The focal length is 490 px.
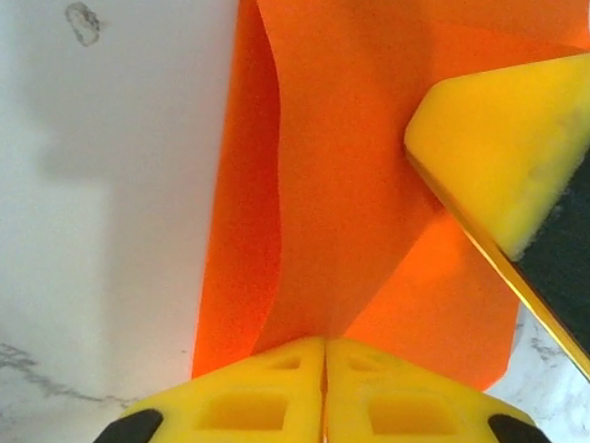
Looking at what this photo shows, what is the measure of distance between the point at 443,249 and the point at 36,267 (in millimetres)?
87

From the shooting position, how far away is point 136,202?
0.248 feet

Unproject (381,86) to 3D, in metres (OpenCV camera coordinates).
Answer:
(0.017, -0.026, 0.092)

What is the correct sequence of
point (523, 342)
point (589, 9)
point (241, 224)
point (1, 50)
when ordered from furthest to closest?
1. point (523, 342)
2. point (589, 9)
3. point (241, 224)
4. point (1, 50)

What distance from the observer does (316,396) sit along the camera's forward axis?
0.069m

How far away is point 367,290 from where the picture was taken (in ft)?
0.345

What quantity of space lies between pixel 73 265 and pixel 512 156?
0.069 meters

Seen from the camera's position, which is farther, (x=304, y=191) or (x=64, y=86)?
(x=304, y=191)

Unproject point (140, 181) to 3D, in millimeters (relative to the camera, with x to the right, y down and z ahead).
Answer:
(-24, -6, 75)

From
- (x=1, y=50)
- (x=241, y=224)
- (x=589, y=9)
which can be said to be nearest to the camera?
(x=1, y=50)

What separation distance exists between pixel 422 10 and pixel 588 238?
0.182 ft

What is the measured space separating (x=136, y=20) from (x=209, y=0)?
11 mm

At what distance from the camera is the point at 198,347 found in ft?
0.288

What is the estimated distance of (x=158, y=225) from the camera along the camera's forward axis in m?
0.078

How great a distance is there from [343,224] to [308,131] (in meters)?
0.020

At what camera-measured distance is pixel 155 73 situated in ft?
0.236

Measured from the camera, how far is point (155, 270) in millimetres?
80

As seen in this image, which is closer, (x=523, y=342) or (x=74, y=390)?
(x=74, y=390)

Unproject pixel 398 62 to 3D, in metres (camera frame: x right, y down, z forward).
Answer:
(0.020, -0.031, 0.093)

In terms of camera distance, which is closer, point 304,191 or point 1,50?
point 1,50

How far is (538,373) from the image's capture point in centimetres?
15.9

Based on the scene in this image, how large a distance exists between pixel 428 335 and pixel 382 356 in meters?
0.047

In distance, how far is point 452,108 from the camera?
0.290 ft
